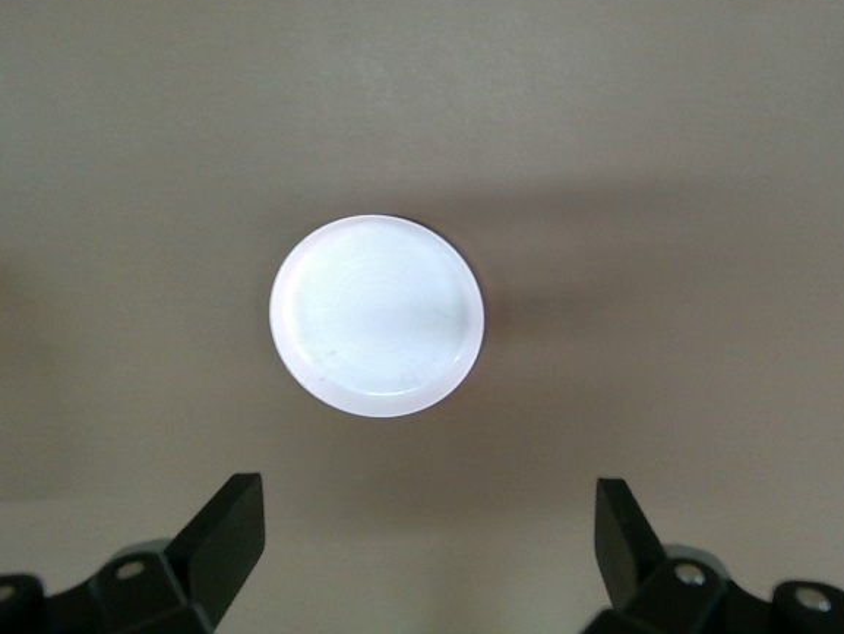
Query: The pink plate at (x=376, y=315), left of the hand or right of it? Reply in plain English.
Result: To bring the tool in line with the pink plate at (x=376, y=315), nudge it left.
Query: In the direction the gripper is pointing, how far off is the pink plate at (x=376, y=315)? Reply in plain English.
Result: Ignoring sideways offset, the pink plate at (x=376, y=315) is ahead of the fingertips along the tool axis by 34.6 centimetres.
